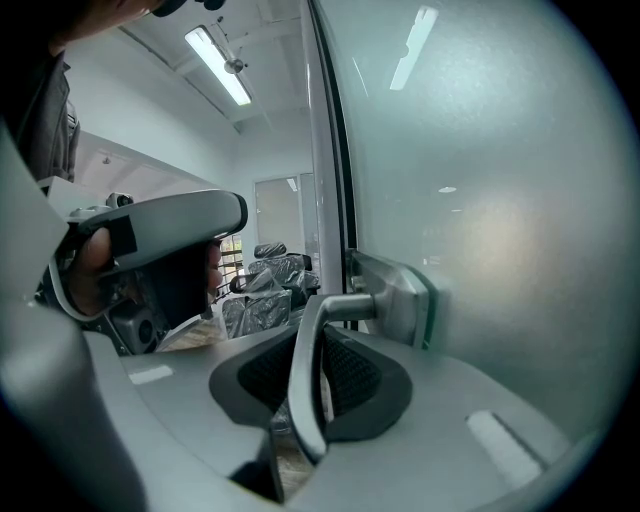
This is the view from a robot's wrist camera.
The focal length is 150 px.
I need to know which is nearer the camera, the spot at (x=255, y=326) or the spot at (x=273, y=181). spot at (x=255, y=326)
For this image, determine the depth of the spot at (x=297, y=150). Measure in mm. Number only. 2816
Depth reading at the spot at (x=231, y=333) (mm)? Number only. 936
